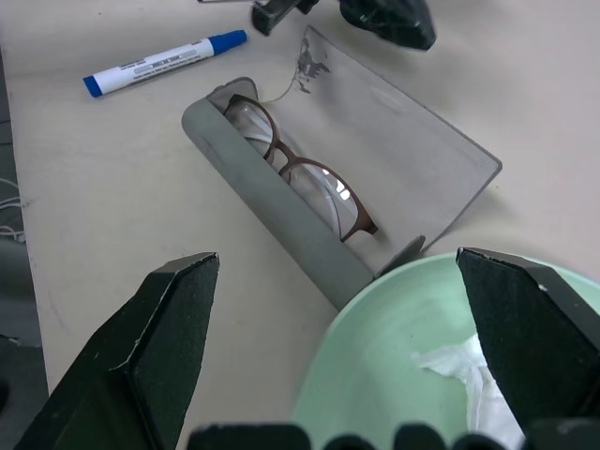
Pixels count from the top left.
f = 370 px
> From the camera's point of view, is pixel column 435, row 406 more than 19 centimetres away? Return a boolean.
False
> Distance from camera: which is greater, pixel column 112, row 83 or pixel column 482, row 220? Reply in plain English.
The farther one is pixel column 112, row 83.
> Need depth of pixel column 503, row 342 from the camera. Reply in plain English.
Around 7.7 centimetres.
